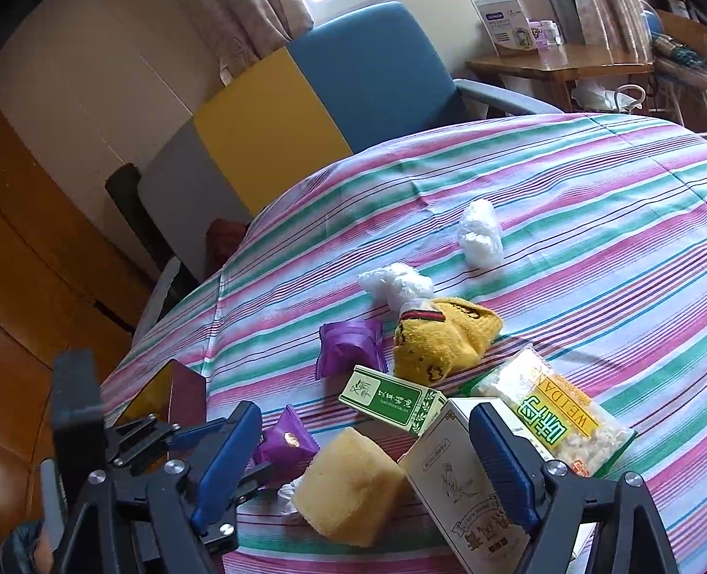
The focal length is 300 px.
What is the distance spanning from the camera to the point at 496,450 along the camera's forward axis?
79 mm

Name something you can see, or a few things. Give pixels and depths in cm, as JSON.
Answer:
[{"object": "yellow sponge", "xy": [353, 488], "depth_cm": 12.3}]

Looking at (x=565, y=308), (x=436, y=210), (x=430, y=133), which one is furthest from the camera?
(x=430, y=133)

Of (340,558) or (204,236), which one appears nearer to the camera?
(340,558)

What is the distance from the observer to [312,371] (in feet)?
0.903

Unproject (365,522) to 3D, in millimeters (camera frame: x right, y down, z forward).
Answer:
(5, 120, 120)

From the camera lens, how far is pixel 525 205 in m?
0.276

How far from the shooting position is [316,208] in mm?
415

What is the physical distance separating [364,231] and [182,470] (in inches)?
13.60

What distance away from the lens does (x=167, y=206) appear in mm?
932

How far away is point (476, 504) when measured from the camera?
0.318 ft

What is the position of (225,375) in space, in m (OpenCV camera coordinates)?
(-0.158, 0.104, 0.334)

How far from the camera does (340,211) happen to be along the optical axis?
0.398 m

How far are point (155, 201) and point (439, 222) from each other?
106.7 centimetres

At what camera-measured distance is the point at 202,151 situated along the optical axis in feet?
2.723

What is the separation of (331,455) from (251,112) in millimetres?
936

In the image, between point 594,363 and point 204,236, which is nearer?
point 594,363

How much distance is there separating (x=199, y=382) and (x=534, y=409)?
366mm
